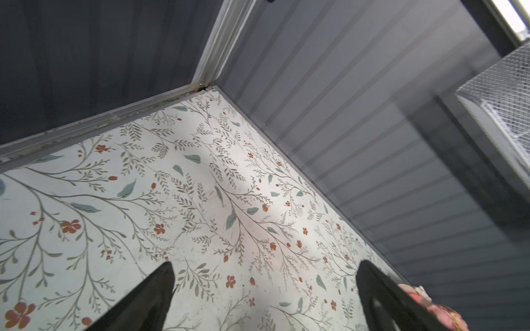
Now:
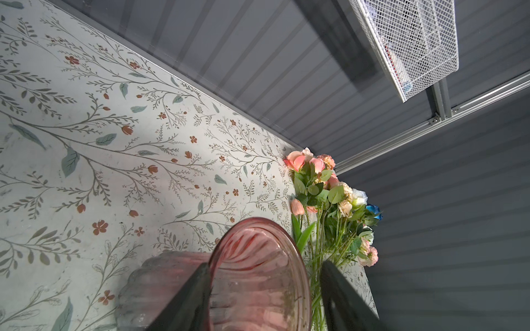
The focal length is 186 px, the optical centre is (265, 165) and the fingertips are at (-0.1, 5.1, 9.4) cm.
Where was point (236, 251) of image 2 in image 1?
out of view
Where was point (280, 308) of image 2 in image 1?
out of view
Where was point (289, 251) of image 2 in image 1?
out of view
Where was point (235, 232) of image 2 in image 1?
out of view
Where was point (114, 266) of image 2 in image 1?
[228, 327]
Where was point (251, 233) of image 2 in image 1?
out of view
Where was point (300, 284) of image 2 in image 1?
out of view
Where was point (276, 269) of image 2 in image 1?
out of view
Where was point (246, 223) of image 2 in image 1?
out of view
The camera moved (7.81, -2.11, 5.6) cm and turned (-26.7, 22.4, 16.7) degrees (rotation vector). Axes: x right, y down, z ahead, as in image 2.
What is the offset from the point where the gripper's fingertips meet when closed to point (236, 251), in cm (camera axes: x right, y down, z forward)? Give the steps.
In image 1: out of view, so can't triangulate
Depth ~ 15.8 cm
Right of the camera ~ -2.4 cm
Down from the camera ~ 6.9 cm
From the fingertips = (right, down, depth) - fingertips = (-2.4, 6.9, 15.8) - (-0.1, 5.1, 9.4) = (-2.3, 1.8, 6.4) cm
Would closing now pinch that exact spot? no
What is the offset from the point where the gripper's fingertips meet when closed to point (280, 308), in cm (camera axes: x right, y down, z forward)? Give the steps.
In image 1: out of view, so can't triangulate
Depth ~ 15.0 cm
Right of the camera ~ 1.2 cm
Down from the camera ~ 10.8 cm
From the fingertips = (right, down, depth) - fingertips = (1.2, 10.8, 15.0) - (-0.1, 5.1, 9.4) = (1.3, 5.7, 5.6) cm
Would closing now pinch that exact spot? no
